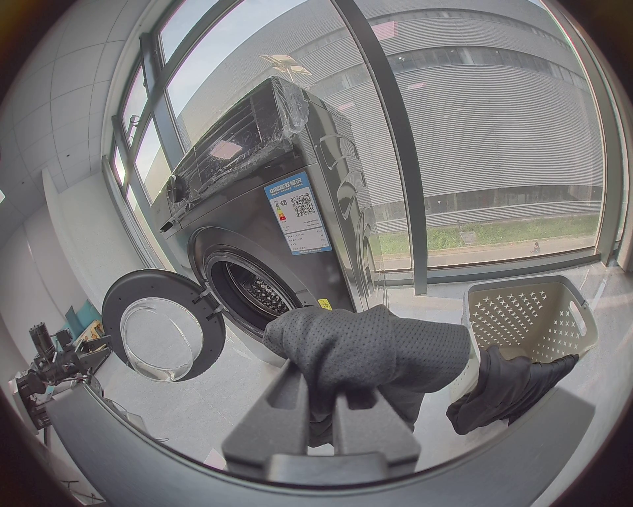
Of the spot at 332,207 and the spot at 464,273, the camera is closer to the spot at 332,207.
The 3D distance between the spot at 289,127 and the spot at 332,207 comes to 0.115 m.
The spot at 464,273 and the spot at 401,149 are 0.714 m apart.
